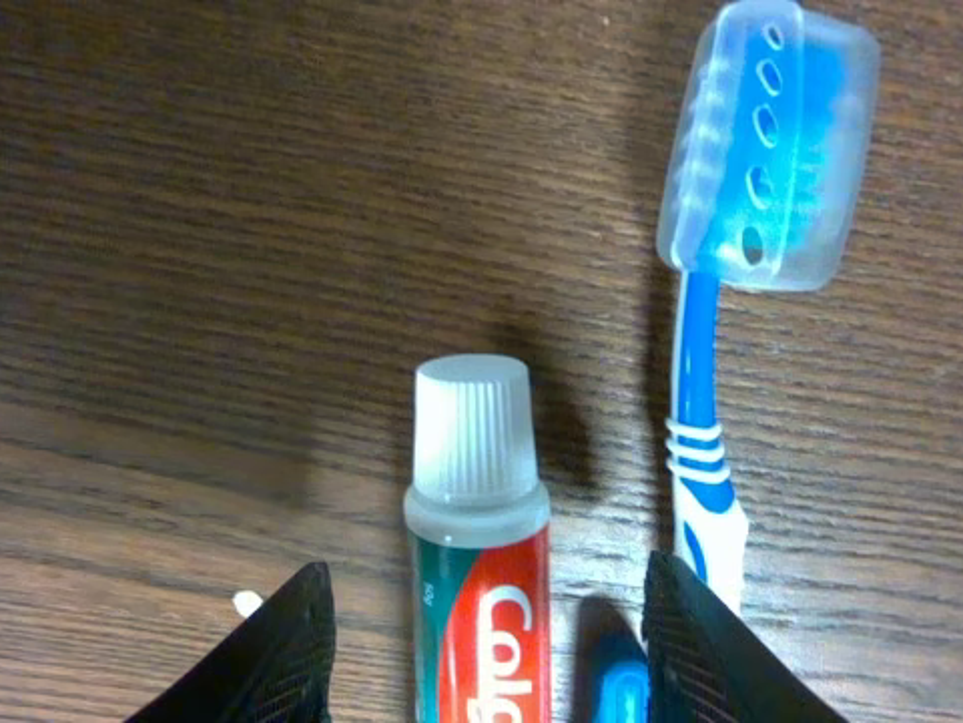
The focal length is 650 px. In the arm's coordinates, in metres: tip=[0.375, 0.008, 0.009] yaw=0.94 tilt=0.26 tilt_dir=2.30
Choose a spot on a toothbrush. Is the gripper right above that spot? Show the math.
Toothbrush: pixel (781, 93)
Going straight down, the gripper lands at: (464, 598)
Offset right in the picture ≈ 0.040 m
Offset up in the picture ≈ 0.070 m
Picture right, in the arm's axes = (cos(yaw), sin(yaw)) = (cos(0.94), sin(0.94)) = (0.590, 0.808)
Picture up, in the arm's axes = (-sin(yaw), cos(yaw)) = (-0.808, 0.590)
Move = offset right * picture right + offset up * picture up = 0.040 * (0.590, 0.808) + 0.070 * (-0.808, 0.590) = (-0.033, 0.074) m
New position = tip + move = (0.375, 0.008) + (-0.033, 0.074) = (0.342, 0.082) m
Distance to move = sqrt((-0.033)^2 + 0.074^2) = 0.081 m
Lined up (within 0.02 m)? 0.081 >= 0.02, so no
